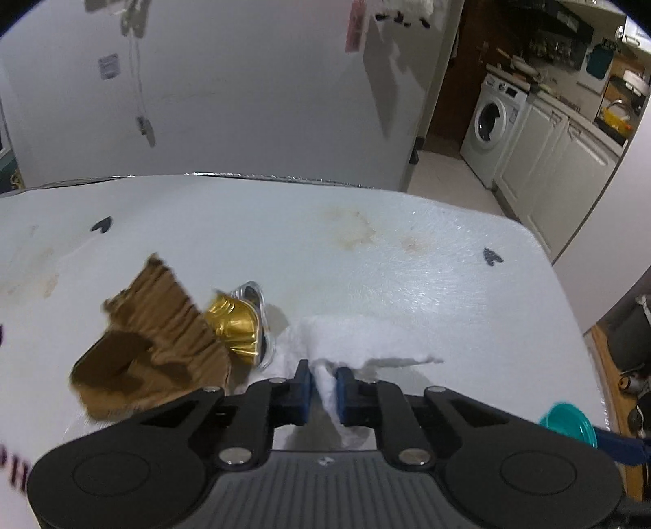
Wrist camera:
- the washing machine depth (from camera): 1691mm
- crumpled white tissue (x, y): (358,346)
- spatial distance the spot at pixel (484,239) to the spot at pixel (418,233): 87mm
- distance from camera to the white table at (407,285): 253mm
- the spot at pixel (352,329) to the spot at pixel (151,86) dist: 655mm
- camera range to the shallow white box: no shallow white box in this image
